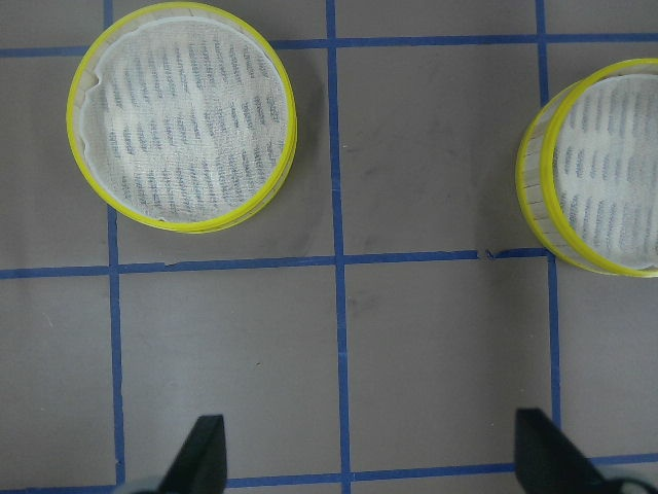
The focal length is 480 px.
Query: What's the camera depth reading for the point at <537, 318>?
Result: ~528 mm.
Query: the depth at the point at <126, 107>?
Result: ~479 mm.
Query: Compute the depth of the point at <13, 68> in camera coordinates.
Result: ~504 mm.
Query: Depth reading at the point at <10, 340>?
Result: ~506 mm.
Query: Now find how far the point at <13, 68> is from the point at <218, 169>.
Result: ~250 mm.
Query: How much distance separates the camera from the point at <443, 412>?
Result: ~524 mm.
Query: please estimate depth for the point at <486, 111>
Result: ~526 mm.
